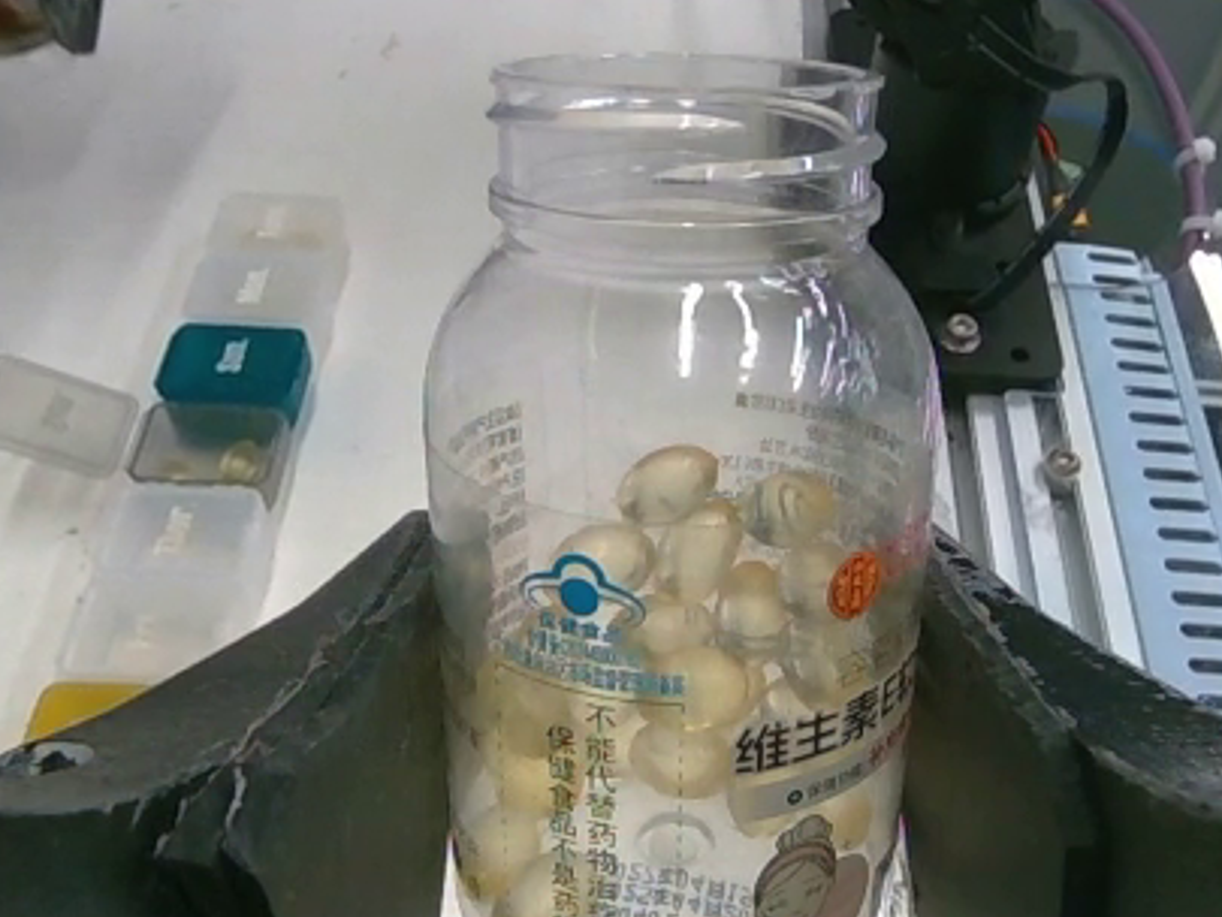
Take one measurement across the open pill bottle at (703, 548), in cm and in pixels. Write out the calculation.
Real span ≈ 4.6 cm
Edge pixels: (439, 548), (927, 548)
Apparent span = 927 − 439 = 488 px
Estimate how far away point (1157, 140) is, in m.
0.47
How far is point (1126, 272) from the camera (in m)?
0.43
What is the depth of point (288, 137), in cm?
43.7
